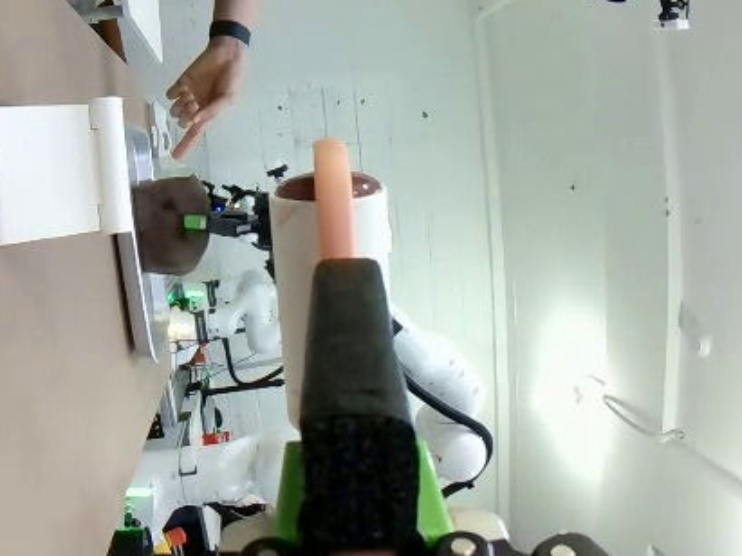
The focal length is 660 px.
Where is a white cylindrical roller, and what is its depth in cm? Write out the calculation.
Pixel: (107, 109)
Edge pixels: (105, 97), (118, 234)
Apparent size = sqrt((118 - 105)^2 + (234 - 97)^2) = 138 px
Actual size: about 10.7 cm
Distance from the camera = focal length * actual size / apparent size = 660 * 10.7 / 138 = 51.2 cm
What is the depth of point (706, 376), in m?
2.129
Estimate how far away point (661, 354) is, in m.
2.412
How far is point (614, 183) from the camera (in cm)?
267.0
